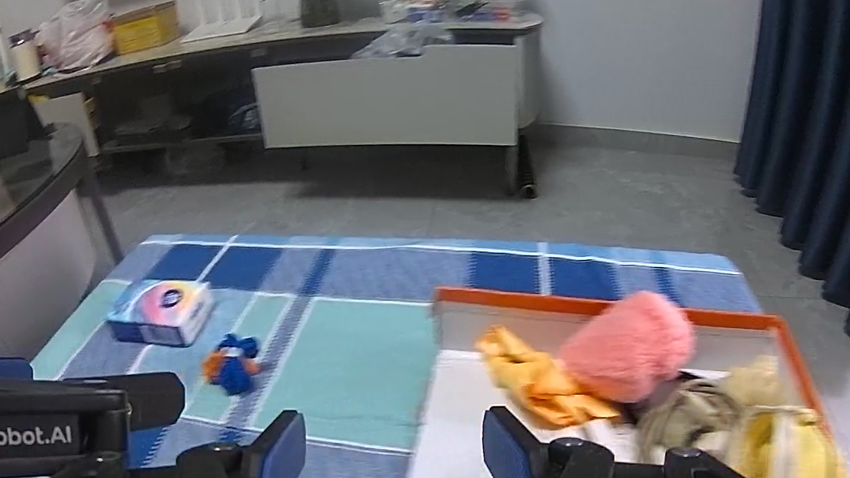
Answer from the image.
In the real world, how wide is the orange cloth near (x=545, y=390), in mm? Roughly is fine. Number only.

32

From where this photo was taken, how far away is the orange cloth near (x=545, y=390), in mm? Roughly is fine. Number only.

287

